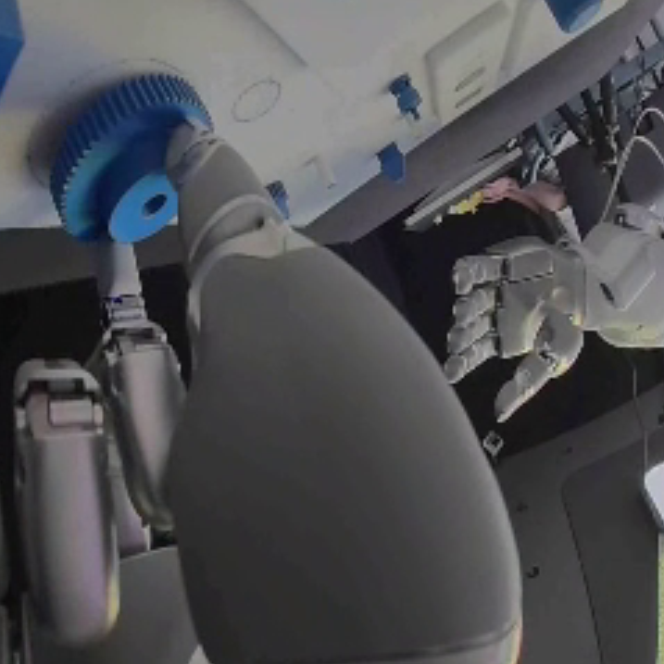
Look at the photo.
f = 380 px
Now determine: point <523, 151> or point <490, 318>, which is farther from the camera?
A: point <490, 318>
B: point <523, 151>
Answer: B
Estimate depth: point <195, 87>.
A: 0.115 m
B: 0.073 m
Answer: A
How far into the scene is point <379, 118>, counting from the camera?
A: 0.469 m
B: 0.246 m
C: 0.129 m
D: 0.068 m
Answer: B
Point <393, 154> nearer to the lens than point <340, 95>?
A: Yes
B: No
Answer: B
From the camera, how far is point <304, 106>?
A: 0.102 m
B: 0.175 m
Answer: B
